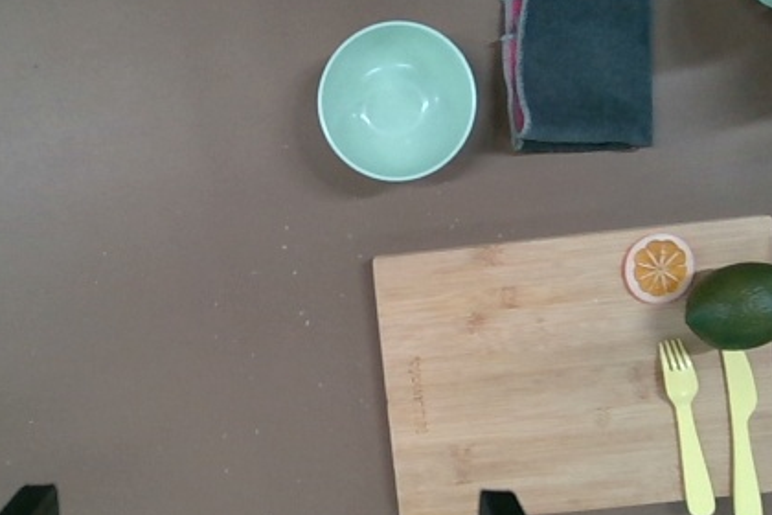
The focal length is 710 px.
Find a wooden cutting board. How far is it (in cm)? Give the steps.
Position in the image: (568, 363)
Endpoints: (571, 237), (599, 507)
Span in pixels = sqrt((599 - 571)^2 + (507 - 237)^2) = 271 px
True span: about 23.7 cm
Depth = focal length * true span / span in pixels = 710 * 23.7 / 271 = 62.1 cm
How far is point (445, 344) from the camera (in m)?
0.601
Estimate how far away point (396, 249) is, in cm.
60.8
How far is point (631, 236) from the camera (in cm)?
58.2
